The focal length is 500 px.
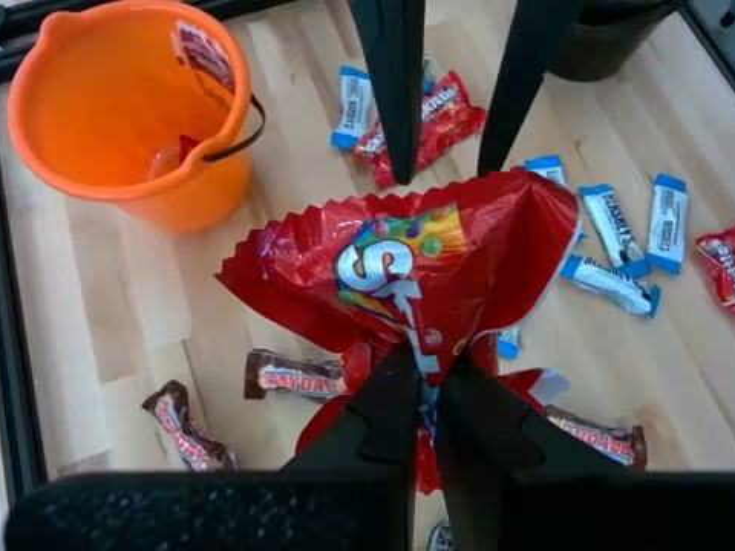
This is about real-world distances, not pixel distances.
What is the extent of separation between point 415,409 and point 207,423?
37.5 centimetres

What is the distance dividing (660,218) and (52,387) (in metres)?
0.56

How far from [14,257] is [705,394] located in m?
0.62

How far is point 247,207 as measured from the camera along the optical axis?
0.47 m

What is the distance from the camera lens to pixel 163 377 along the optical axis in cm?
42.2

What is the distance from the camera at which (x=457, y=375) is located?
0.09 m

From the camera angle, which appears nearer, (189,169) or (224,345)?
(189,169)

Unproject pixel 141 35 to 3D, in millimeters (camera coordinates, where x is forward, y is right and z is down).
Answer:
(399, -180, -191)

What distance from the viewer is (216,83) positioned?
420 mm

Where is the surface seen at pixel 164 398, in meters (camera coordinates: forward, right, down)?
(0.397, -0.161, 0.098)

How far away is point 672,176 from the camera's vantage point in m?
0.47

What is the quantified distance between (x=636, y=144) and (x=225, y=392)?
1.482 ft

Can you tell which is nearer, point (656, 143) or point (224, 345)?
point (224, 345)

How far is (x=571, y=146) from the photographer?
1.587 ft

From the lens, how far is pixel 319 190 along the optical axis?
474mm

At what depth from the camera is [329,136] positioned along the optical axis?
1.613 ft

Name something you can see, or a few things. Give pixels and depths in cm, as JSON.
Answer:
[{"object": "red candy packet", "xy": [406, 260], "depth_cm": 8.7}, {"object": "orange bucket", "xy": [132, 107], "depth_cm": 44.7}]

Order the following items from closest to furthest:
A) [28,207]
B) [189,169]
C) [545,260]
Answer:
1. [545,260]
2. [189,169]
3. [28,207]
